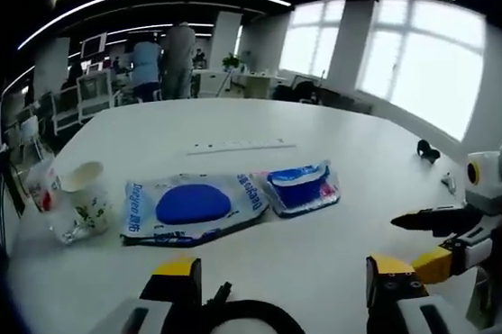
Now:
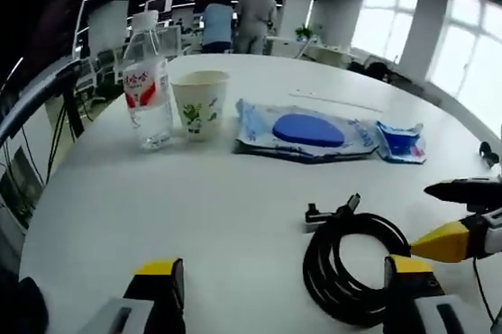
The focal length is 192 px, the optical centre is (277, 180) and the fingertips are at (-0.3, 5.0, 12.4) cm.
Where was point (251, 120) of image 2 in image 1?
[138, 203]
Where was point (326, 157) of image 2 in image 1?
[205, 237]
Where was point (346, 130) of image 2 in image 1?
[234, 194]
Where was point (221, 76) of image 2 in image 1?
[96, 173]
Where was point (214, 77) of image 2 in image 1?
[89, 177]
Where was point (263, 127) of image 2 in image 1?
[149, 210]
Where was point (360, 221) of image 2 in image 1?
[237, 307]
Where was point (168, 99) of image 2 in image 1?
[65, 198]
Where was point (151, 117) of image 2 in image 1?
[58, 216]
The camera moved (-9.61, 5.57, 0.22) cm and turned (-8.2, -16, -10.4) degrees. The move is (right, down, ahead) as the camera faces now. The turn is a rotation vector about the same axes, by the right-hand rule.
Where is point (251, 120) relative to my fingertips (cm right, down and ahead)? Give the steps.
In image 1: (138, 203)
Lens distortion: too large to triangulate
Depth ≈ 26.7 cm
Right of the camera ≈ -3.8 cm
Down from the camera ≈ -8.7 cm
From the fingertips = (right, down, depth) - fingertips = (-3.8, -8.7, 26.7) - (-0.3, 5.0, 12.4) = (-3.5, -13.7, 14.3) cm
If I closed now, would that point be between the fingertips? no
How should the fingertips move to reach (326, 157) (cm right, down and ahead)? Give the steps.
In image 1: (205, 237)
Lens distortion: too large to triangulate
Depth ≈ 24.1 cm
Right of the camera ≈ 6.3 cm
Down from the camera ≈ -3.0 cm
From the fingertips = (right, down, depth) - fingertips = (6.3, -3.0, 24.1) - (-0.3, 5.0, 12.4) = (6.6, -8.0, 11.7) cm
If I closed now, would that point be between the fingertips? no
